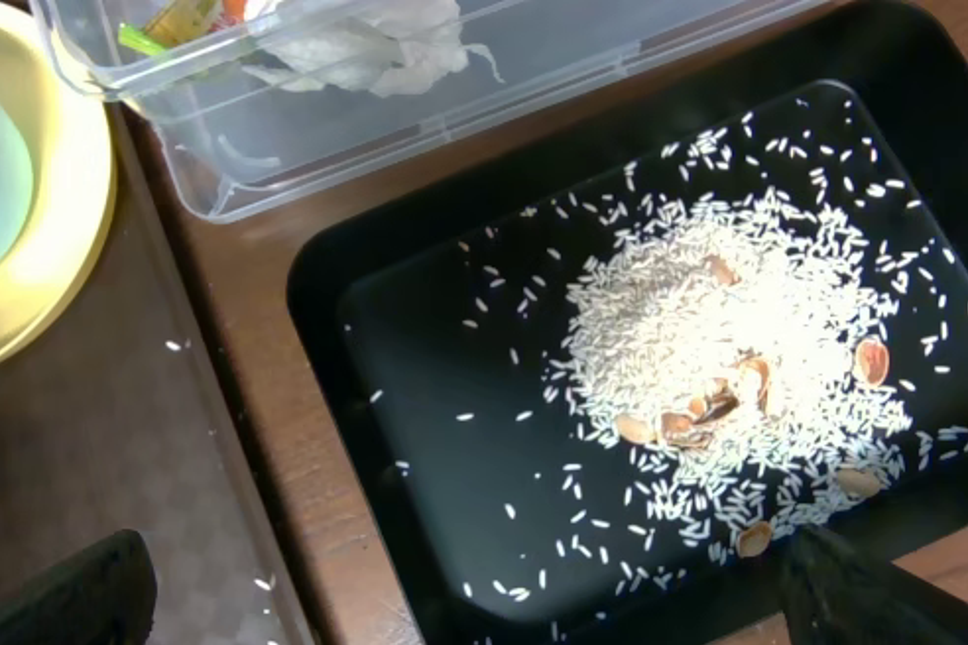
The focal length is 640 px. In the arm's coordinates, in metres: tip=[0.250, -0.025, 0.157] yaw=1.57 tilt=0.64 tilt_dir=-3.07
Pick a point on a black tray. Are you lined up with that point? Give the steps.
Black tray: pixel (874, 48)
Where the gripper would land, going straight down: (479, 524)
Gap right in the picture ≈ 0.165 m
Gap up in the picture ≈ 0.192 m
Picture right, in the arm's axes = (cos(yaw), sin(yaw)) = (cos(1.57), sin(1.57)) = (0.001, 1.000)
Picture up, in the arm's axes = (-sin(yaw), cos(yaw)) = (-1.000, 0.001)
Move = gap right * picture right + gap up * picture up = 0.165 * (0.001, 1.000) + 0.192 * (-1.000, 0.001) = (-0.192, 0.165) m
Goal = tip + move = (0.250, -0.025) + (-0.192, 0.165) = (0.058, 0.140) m
Length of the move = sqrt((-0.192)^2 + 0.165^2) = 0.253 m
Lined up (within 0.02 m)? 0.253 >= 0.02, so no
